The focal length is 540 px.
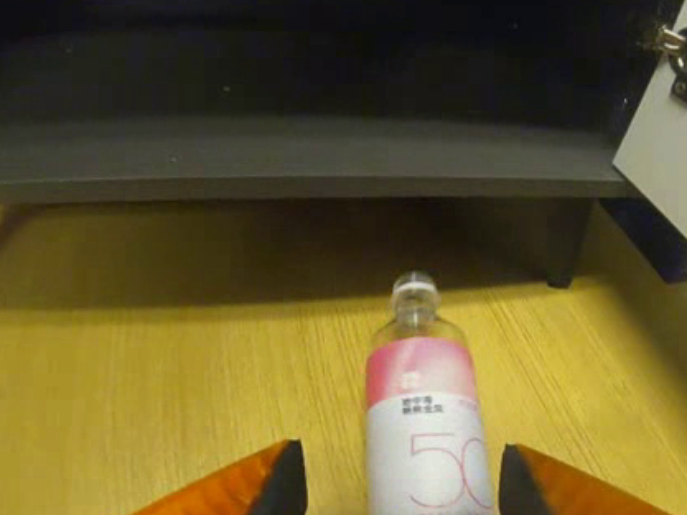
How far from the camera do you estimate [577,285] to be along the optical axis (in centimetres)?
39.2

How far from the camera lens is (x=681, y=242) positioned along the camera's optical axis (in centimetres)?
38.2

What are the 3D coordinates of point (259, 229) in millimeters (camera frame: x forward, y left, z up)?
(401, 65, 24)

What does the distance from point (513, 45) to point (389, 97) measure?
19.3cm

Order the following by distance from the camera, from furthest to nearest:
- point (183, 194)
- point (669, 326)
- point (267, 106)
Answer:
point (669, 326) → point (267, 106) → point (183, 194)

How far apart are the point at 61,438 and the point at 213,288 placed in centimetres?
15.3

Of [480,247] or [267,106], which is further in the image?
[480,247]

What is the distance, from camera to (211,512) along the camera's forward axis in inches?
4.29

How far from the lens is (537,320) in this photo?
1.178 feet

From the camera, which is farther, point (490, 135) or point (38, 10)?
point (38, 10)

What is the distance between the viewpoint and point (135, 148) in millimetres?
243

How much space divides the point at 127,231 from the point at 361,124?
0.686ft

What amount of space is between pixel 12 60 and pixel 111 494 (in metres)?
0.348

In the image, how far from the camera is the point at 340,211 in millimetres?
429

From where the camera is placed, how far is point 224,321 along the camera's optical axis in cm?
33.0

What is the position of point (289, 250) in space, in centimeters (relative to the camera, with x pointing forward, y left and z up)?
(38.8, 4.0, 0.5)

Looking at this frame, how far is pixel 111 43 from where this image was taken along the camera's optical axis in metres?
0.358

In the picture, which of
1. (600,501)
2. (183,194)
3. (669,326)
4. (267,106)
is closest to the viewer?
(600,501)

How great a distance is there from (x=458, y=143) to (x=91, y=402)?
270mm

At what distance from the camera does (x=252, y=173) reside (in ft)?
0.780

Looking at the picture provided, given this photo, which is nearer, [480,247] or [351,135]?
[351,135]

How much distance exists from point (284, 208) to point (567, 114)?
0.235m

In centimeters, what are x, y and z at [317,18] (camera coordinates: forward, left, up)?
(45.1, 3.1, 25.4)
